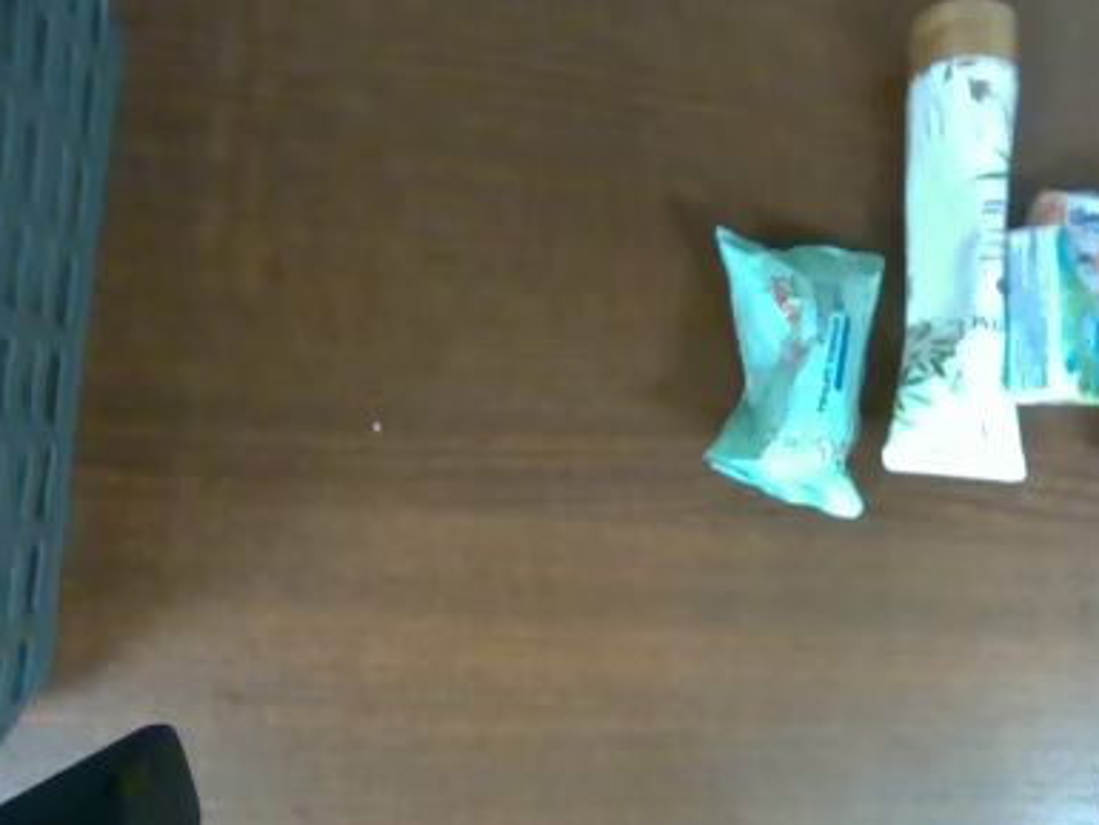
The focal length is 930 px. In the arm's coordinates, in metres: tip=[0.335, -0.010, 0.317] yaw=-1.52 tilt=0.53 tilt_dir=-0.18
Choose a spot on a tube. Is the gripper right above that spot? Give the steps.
Tube: at (951, 441)
Spot straight below the gripper: (560, 560)
Gap right in the image ≈ 0.167 m
Gap up in the image ≈ 0.054 m
Image right, in the arm's axes = (cos(yaw), sin(yaw)) = (cos(-1.52), sin(-1.52)) = (0.051, -0.999)
Image up, in the arm's axes = (-sin(yaw), cos(yaw)) = (0.999, 0.051)
Move = gap right × image right + gap up × image up = 0.167 × (0.051, -0.999) + 0.054 × (0.999, 0.051) = (0.062, -0.164) m
Goal = tip + move = (0.335, -0.010) + (0.062, -0.164) = (0.397, -0.174) m
Distance to move = √(0.062² + (-0.164)²) = 0.175 m
Lined up (within 0.02 m)? 0.175 ≥ 0.02, so no
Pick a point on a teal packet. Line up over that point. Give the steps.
Teal packet: at (806, 289)
Spot straight below the gripper: (560, 560)
Gap right in the image ≈ 0.100 m
Gap up in the image ≈ 0.116 m
Image right, in the arm's axes = (cos(yaw), sin(yaw)) = (cos(-1.52), sin(-1.52)) = (0.051, -0.999)
Image up, in the arm's axes = (-sin(yaw), cos(yaw)) = (0.999, 0.051)
Move = gap right × image right + gap up × image up = 0.100 × (0.051, -0.999) + 0.116 × (0.999, 0.051) = (0.121, -0.094) m
Goal = tip + move = (0.335, -0.010) + (0.121, -0.094) = (0.456, -0.104) m
Distance to move = √(0.121² + (-0.094)²) = 0.153 m
Lined up before the move (within 0.02 m)? 0.153 ≥ 0.02, so no
